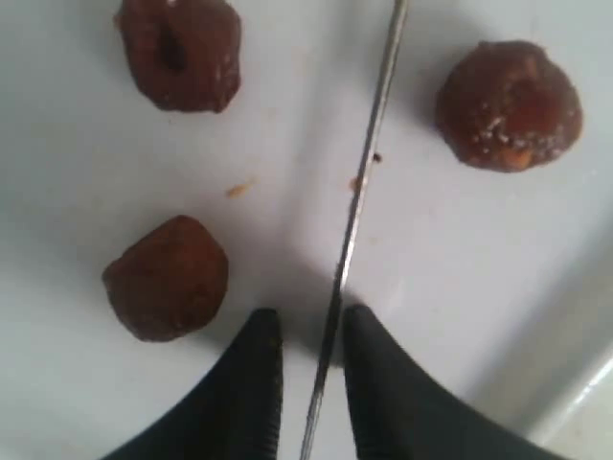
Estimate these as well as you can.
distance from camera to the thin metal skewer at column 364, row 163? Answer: About 104 mm
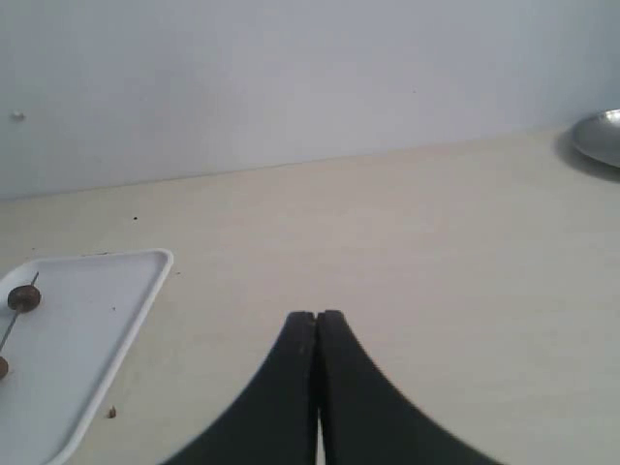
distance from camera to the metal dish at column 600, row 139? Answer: About 605 mm
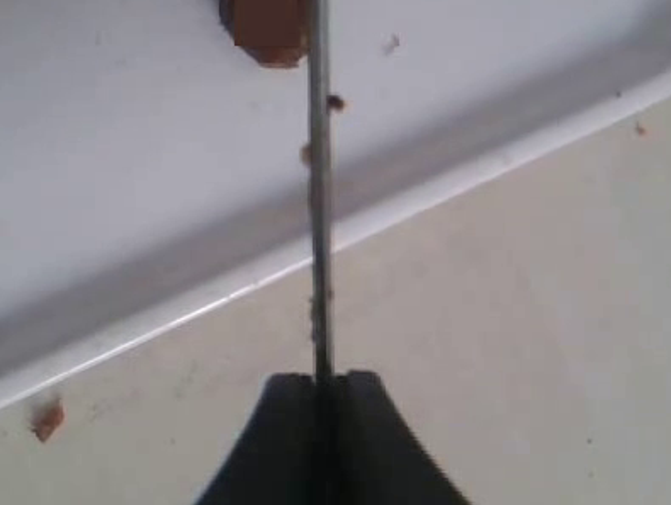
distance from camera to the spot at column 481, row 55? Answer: About 217 mm
